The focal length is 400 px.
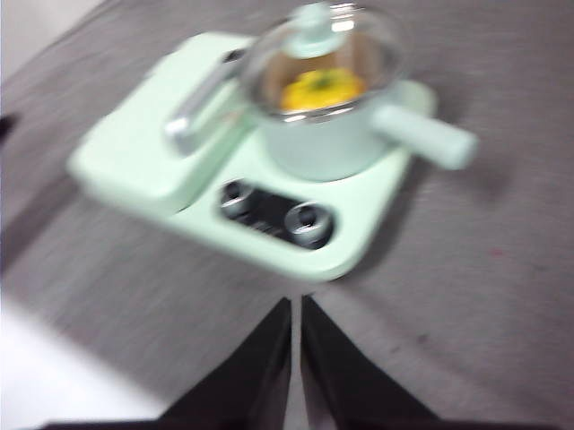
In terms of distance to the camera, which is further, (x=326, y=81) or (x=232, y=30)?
(x=232, y=30)

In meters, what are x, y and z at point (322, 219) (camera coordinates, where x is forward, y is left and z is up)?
(0.360, -0.025, -0.006)

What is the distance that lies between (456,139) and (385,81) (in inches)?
3.00

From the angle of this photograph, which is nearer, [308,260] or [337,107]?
[337,107]

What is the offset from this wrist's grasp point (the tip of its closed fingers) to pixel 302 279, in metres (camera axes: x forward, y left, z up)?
(0.286, -0.008, -0.037)

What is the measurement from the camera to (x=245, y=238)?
0.387 m

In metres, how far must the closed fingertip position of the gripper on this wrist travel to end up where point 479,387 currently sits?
0.269

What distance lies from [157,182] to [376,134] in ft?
0.729

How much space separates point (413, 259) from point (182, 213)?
0.785ft

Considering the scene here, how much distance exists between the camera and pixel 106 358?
407mm

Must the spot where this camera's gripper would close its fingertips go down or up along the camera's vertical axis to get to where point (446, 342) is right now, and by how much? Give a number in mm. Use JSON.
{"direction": "down", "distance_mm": 81}

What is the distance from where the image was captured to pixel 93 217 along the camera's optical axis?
0.525m

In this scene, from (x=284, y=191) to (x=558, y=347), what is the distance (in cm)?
27.1

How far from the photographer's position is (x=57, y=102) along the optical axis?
70.5 cm

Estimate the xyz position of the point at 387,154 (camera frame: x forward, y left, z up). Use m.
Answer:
(0.407, -0.093, 0.060)

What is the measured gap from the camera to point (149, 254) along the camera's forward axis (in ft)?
1.545

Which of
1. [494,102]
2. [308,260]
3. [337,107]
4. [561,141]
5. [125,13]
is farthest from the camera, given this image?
[125,13]

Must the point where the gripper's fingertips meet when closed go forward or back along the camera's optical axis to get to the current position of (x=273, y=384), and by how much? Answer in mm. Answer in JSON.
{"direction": "back", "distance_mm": 37}

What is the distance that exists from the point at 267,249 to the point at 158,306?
0.146m

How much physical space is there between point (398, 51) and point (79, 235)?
16.94 inches

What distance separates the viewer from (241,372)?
0.080m

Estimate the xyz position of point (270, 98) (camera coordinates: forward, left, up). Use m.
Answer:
(0.408, 0.024, 0.117)

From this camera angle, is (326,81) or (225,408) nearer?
(225,408)

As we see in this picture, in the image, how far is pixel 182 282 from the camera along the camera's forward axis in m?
0.439

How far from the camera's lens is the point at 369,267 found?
401mm

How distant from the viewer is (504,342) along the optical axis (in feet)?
1.104

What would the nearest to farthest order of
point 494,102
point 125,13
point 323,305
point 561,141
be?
point 323,305, point 561,141, point 494,102, point 125,13
